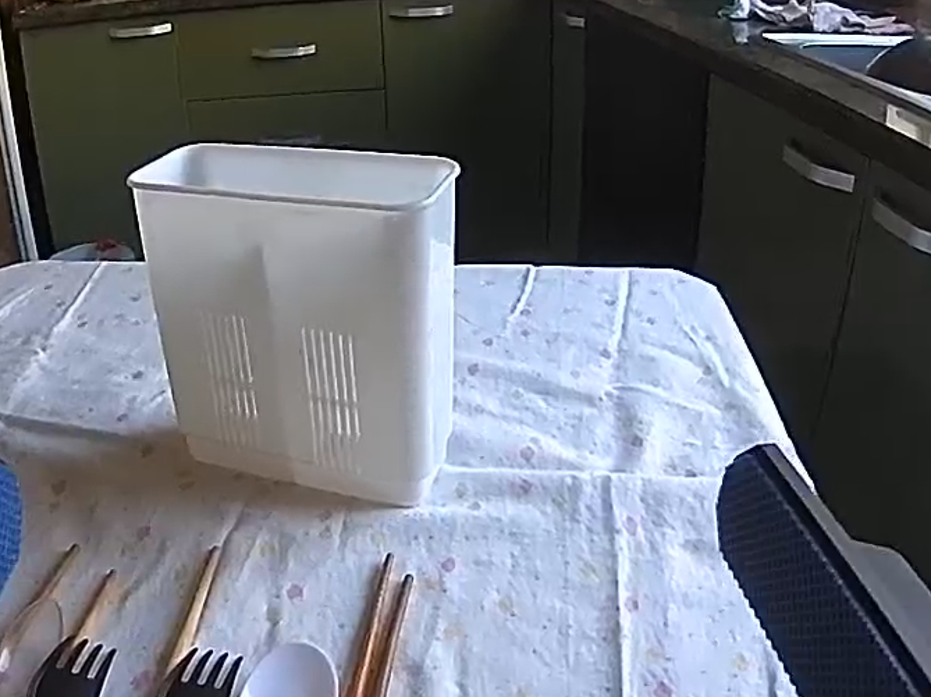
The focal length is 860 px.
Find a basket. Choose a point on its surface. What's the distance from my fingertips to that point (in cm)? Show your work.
Where the fingertips would meet: at (366, 464), depth ≈ 12.9 cm
Basket: at (299, 271), depth ≈ 36.4 cm
Ahead = object depth − fingertip depth = 36.4 − 12.9 = 23.5 cm
Right of the fingertips ≈ -2.6 cm
Down from the fingertips ≈ -1.8 cm
Distance = √(ahead² + right² + down²) = √(23.5² + (-2.6)² + (-1.8)²) = 23.7 cm
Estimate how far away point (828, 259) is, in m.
0.823
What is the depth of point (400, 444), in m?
0.383
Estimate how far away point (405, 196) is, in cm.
39.1
